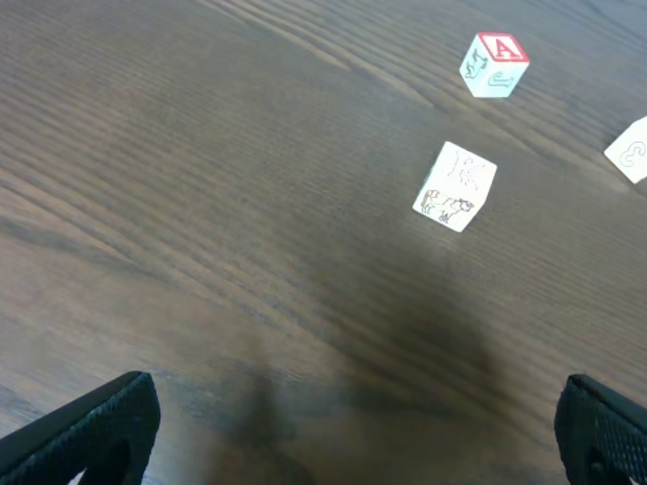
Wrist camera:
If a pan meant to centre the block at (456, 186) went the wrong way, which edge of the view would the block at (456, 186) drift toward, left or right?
Right

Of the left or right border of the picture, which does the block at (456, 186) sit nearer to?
Right

